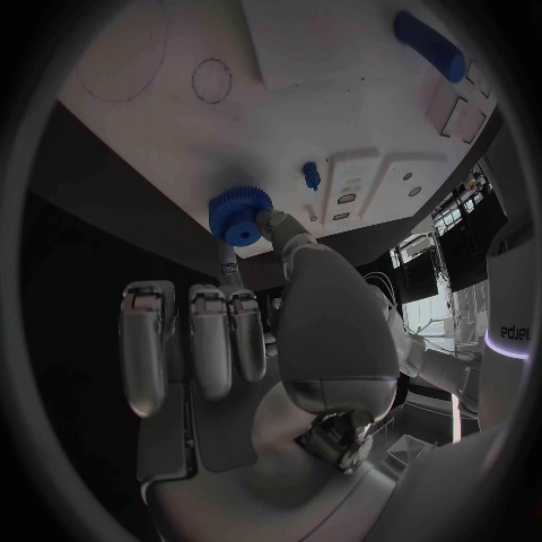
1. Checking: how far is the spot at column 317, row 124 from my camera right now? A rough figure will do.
9 centimeters
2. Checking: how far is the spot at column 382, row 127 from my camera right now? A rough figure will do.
8 centimeters
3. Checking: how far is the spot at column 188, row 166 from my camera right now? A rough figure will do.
10 centimeters
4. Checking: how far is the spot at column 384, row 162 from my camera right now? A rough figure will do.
12 centimeters
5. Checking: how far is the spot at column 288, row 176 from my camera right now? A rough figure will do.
14 centimeters
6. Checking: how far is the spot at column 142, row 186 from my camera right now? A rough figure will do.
10 centimeters
